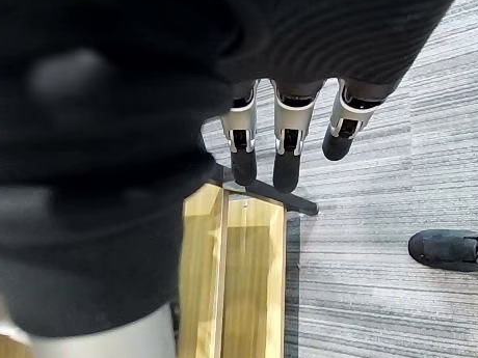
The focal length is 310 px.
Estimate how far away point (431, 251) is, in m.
0.51
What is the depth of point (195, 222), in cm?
44.0
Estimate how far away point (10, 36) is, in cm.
3.4
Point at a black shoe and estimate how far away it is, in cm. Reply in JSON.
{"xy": [446, 249], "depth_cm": 49.4}
